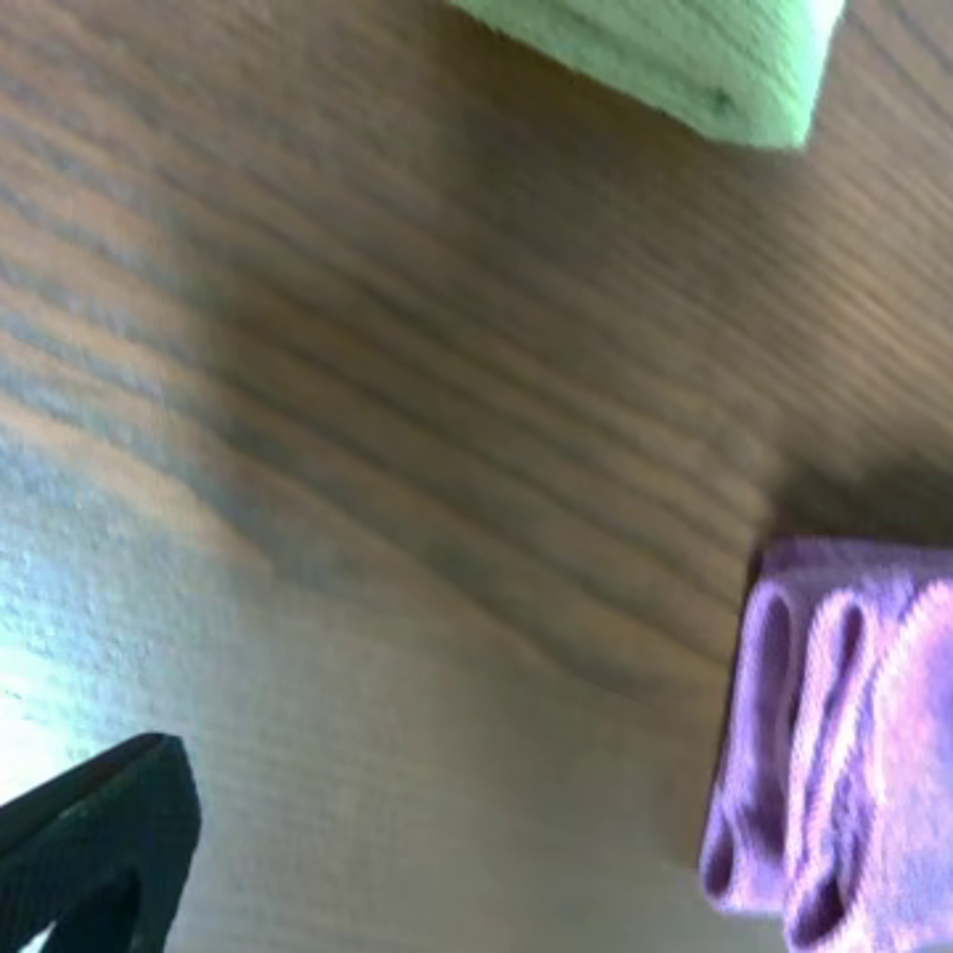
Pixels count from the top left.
Input: Find the left/right offset of the purple cloth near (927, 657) relative to the tips of the gripper.
A. right 8.4 centimetres
B. left 8.4 centimetres
Output: A
Input: How far away along the pointing direction is the purple cloth from the gripper fingertips?
A. 9.7 centimetres
B. 16.9 centimetres
Output: A
